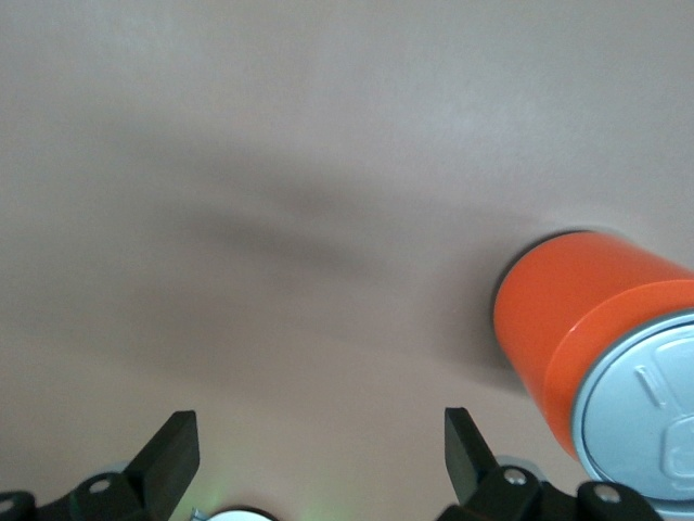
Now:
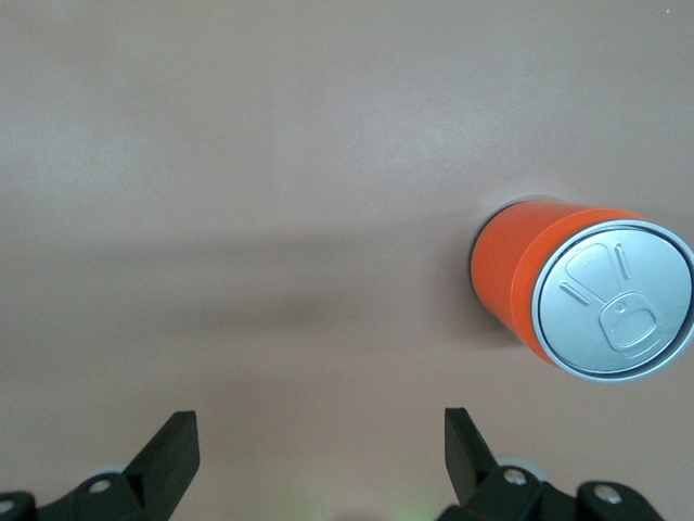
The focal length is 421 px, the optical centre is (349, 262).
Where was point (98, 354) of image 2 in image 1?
[21, 228]
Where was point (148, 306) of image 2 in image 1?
[97, 193]
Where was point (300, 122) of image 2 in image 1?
[362, 27]
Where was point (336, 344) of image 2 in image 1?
[308, 317]
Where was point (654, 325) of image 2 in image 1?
out of view
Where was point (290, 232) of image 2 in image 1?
[298, 165]
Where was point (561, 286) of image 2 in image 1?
[636, 371]
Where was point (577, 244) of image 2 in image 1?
[685, 326]
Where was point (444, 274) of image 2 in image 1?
[464, 282]
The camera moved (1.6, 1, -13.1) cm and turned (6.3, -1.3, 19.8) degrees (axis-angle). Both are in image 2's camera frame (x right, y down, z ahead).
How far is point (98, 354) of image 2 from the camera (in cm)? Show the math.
Same point in image 1: (21, 228)
Lens distortion: small
With the camera's turn undone = (21, 228) rotated by (-6.3, 1.3, -19.8) degrees = (48, 384)
Parallax in x = 48 - 98 = -50 px
Pixels from centre = 48 - 349 = -301 px
Depth = (focal length · move right - pixels from centre · move ahead) / parallax = (421 · 1.6 - (-301) · (-13.1)) / (-50) = (673.6 - 3943.1) / (-50) = -3269.5 / (-50) = 65.4 cm
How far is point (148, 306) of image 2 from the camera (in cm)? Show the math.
Same point in image 1: (97, 193)
Lens distortion: small
With the camera's turn undone = (97, 193) rotated by (-6.3, 1.3, -19.8) degrees = (109, 326)
Parallax in x = 109 - 148 = -39 px
Pixels from centre = 109 - 349 = -240 px
Depth = (focal length · move right - pixels from centre · move ahead) / parallax = (421 · 1.6 - (-240) · (-13.1)) / (-39) = (673.6 - 3144) / (-39) = -2470.4 / (-39) = 63.3 cm
